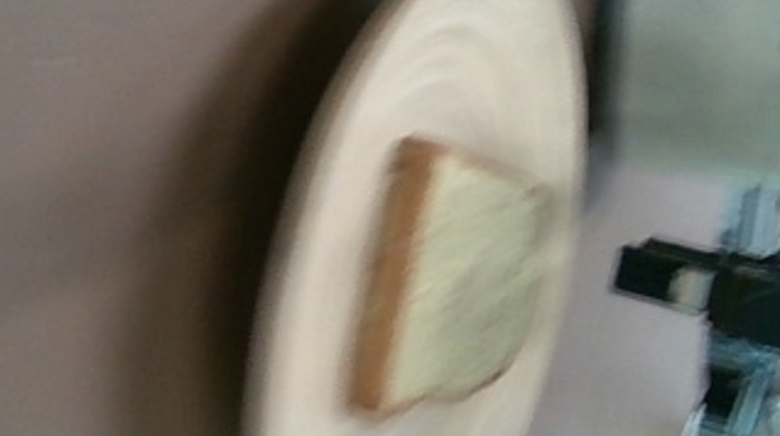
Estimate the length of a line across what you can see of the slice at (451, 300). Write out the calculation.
True size ≈ 11.1 cm
Endpoints: (430, 398), (481, 161)
Size in the image = √((481 − 430)² + (398 − 161)²) = 242 px
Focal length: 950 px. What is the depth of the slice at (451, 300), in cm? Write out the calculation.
Depth = focal length × true size / size in the image = 950 × 11.1 / 242 = 43.6 cm
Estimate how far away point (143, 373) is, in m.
0.295
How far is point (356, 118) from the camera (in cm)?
31.7
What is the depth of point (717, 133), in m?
0.628
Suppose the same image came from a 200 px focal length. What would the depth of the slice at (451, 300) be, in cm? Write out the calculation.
Depth = focal length × true size / size in the image = 200 × 11.1 / 242 = 9.2 cm
